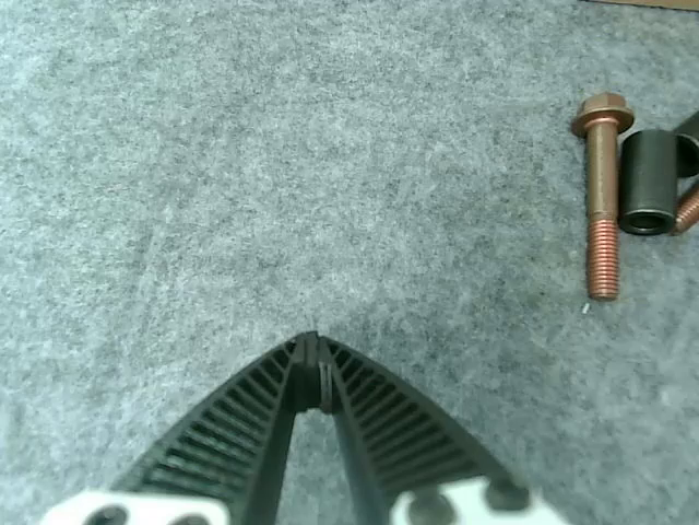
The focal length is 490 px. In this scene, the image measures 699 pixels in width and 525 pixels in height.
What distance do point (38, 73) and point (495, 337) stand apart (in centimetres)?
19.6

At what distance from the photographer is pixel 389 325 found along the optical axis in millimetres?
165

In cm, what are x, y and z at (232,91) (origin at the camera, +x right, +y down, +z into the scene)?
(-4.5, -6.6, 19.1)

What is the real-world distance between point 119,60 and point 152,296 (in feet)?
0.321

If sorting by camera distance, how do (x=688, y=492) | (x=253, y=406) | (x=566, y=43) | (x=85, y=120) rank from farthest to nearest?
(x=566, y=43) → (x=85, y=120) → (x=688, y=492) → (x=253, y=406)

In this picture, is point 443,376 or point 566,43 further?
point 566,43

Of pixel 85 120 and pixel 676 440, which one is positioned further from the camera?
pixel 85 120

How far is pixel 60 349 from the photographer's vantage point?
15.7 centimetres

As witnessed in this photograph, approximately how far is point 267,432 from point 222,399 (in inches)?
0.56

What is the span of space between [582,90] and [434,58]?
6.1 centimetres

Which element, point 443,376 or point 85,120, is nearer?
point 443,376

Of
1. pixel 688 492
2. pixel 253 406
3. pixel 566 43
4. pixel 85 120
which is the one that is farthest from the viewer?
pixel 566 43

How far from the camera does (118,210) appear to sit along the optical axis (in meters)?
0.173

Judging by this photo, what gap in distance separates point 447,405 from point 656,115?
5.66 inches

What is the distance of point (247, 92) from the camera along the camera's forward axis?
191 millimetres

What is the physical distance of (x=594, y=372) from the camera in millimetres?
163

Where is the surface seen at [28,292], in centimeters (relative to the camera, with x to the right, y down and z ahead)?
(-10.5, 1.0, 16.3)

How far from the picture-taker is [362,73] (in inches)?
7.74

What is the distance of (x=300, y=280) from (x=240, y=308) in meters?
0.022

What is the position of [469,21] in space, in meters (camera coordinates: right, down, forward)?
(0.051, -0.101, 0.208)

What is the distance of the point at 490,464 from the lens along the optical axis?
0.265 ft

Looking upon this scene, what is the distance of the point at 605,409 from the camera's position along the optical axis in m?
0.159

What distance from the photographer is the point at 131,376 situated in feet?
0.509
